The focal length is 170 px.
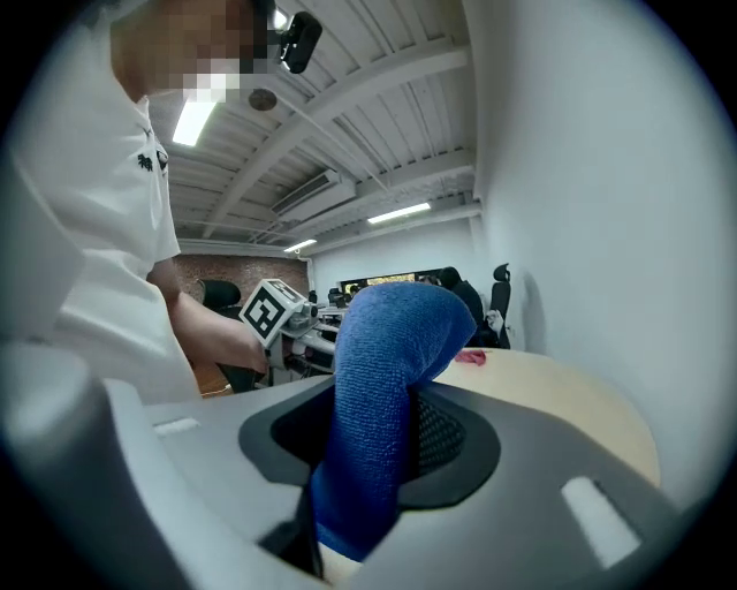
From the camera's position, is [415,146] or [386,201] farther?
[386,201]

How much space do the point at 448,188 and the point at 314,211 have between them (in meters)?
2.705

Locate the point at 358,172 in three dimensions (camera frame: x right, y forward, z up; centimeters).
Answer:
(-18.8, 244.9, 189.2)

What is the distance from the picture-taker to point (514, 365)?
0.566 meters

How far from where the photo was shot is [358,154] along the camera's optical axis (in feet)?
6.704

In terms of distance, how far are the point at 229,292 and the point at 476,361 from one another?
4.368 feet

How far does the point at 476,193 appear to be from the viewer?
8.113 feet

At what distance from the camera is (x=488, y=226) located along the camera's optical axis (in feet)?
8.028

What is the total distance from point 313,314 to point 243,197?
343.6 centimetres

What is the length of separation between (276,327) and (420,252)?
4.124 m

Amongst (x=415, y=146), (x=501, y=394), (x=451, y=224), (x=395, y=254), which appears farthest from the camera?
(x=395, y=254)

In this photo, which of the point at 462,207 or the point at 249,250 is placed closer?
the point at 462,207

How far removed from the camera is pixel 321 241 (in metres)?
4.824

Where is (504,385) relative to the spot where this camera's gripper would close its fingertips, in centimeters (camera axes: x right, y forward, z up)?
(47.0, 36.2, -27.2)

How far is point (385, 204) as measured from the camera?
3.654 metres

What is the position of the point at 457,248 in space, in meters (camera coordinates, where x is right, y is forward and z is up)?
(1.947, 3.595, 0.961)

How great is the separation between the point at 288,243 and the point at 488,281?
5.241m

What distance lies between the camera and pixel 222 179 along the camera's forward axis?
1810mm

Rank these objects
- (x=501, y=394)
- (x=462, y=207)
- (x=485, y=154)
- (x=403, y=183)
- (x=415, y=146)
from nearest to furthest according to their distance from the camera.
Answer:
1. (x=501, y=394)
2. (x=485, y=154)
3. (x=415, y=146)
4. (x=403, y=183)
5. (x=462, y=207)

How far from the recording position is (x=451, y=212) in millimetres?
3157

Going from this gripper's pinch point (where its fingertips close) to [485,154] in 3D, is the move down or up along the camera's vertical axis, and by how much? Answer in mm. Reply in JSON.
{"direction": "up", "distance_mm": 1672}

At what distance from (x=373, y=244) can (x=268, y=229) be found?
2644mm

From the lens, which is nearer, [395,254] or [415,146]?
[415,146]

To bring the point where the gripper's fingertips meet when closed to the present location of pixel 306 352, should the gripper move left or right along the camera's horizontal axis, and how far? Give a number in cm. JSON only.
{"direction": "left", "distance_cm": 7.6}

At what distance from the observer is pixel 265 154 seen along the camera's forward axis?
4.762 feet

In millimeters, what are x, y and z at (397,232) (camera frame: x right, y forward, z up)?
(679, 4173, 1472)

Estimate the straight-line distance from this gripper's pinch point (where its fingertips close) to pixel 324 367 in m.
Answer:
0.117
